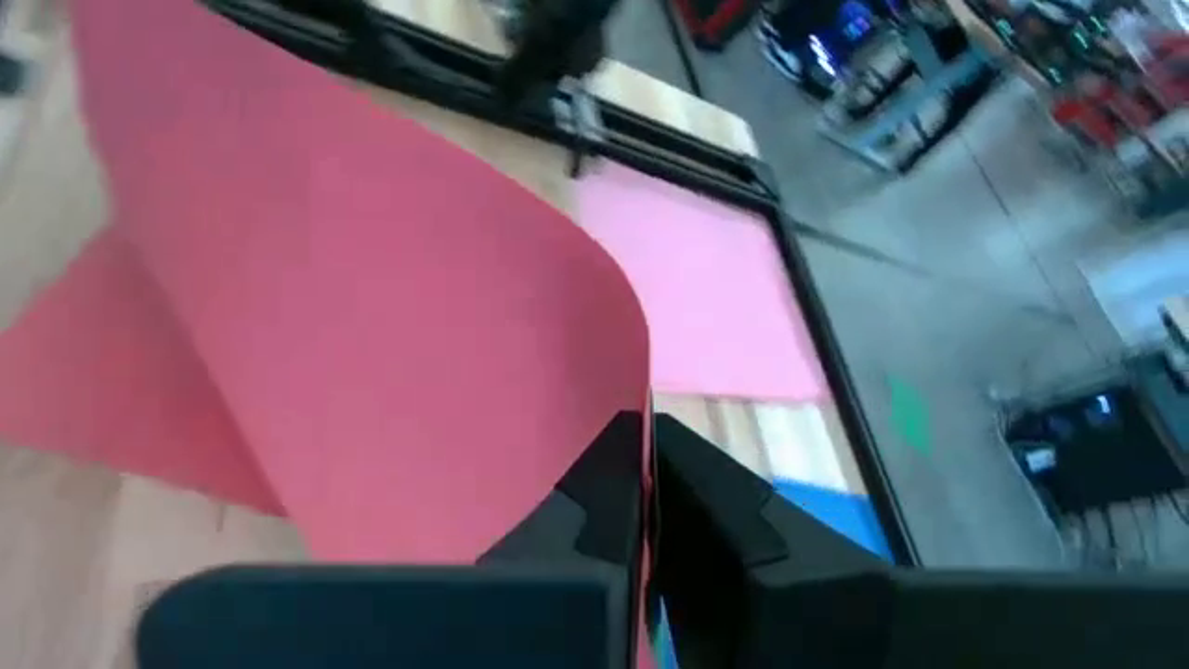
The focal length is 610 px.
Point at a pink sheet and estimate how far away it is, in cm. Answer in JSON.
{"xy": [692, 248], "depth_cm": 65.6}
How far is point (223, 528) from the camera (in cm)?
30.9
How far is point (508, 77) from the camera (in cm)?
55.0
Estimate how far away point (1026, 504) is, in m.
2.336
